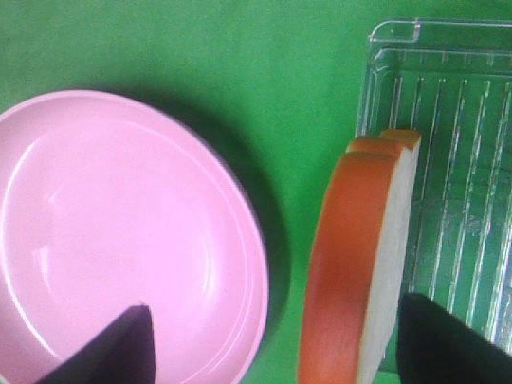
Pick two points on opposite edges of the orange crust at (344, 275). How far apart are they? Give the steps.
Real size ≈ 2.1 cm
Opposite edges: (309, 267), (370, 281)
Size in pixels = √((370 − 309)² + (281 − 267)²) = 63 px
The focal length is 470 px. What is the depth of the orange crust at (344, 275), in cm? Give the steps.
Distance from the camera = focal length × real size ÷ size in pixels = 470 × 2.1 ÷ 63 = 15.7 cm
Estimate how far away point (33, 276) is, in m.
0.326
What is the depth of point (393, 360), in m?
0.291
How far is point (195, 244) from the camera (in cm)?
29.9
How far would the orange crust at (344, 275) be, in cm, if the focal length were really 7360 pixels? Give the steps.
Distance from the camera = focal length × real size ÷ size in pixels = 7360 × 2.1 ÷ 63 = 245.3 cm
